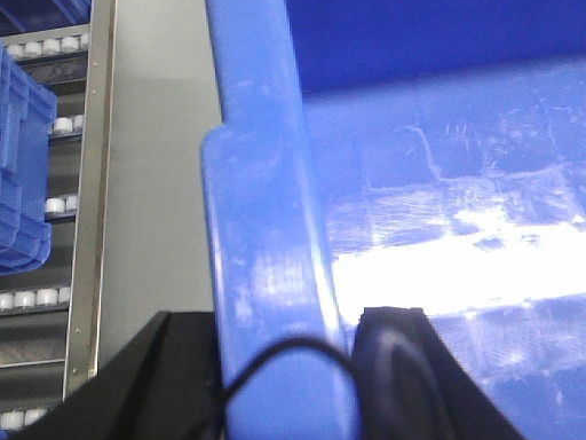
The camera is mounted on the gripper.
Question: Which of the surface at (267,392) and the surface at (514,42) is at the front, depth-wise?
Answer: the surface at (267,392)

Question: Which is nearer in depth, the surface at (552,77) or the surface at (15,92)?
Answer: the surface at (552,77)

Question: Say the depth of the surface at (417,366). Report lengths in cm.
Answer: 9.1 centimetres

Question: How far back from the lens is the surface at (394,44)? Report lengths in cm.
Answer: 27.2 centimetres

